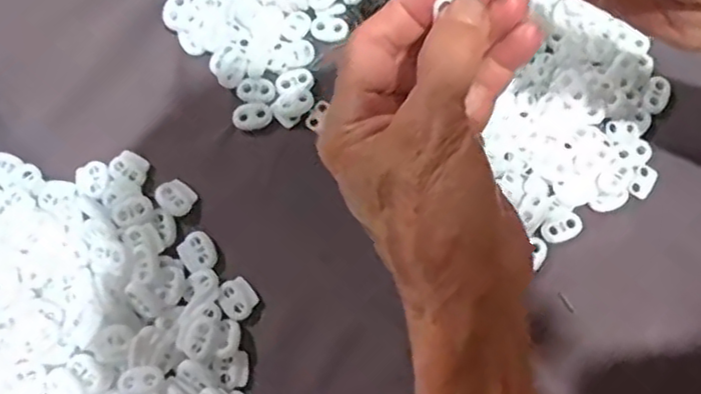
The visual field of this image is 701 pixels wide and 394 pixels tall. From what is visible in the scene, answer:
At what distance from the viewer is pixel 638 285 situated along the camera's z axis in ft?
1.170

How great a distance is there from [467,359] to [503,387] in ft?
0.061

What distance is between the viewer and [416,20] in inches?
9.44

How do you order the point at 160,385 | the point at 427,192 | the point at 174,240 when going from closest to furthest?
the point at 427,192 → the point at 160,385 → the point at 174,240

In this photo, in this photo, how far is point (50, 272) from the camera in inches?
13.34

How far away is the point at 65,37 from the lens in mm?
393

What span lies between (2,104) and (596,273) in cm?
35.3

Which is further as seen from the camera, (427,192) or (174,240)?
(174,240)

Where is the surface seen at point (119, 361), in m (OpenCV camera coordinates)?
(-0.117, 0.084, 0.331)

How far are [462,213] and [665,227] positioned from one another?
0.213 metres

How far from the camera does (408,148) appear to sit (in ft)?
0.691

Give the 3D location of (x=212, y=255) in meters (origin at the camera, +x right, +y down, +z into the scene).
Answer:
(-0.076, 0.032, 0.358)

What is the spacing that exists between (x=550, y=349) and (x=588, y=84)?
146 millimetres

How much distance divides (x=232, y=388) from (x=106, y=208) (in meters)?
0.120

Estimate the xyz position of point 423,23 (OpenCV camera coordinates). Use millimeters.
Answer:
(27, -64, 240)

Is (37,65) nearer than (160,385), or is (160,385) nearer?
(160,385)

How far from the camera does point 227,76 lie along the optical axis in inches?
14.85

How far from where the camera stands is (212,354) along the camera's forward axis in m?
0.339

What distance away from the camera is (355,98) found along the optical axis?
235 millimetres

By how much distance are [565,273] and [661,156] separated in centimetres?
8.9

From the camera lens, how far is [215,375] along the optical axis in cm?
33.9

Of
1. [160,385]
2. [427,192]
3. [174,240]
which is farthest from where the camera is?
[174,240]

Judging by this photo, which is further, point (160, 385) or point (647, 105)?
point (647, 105)
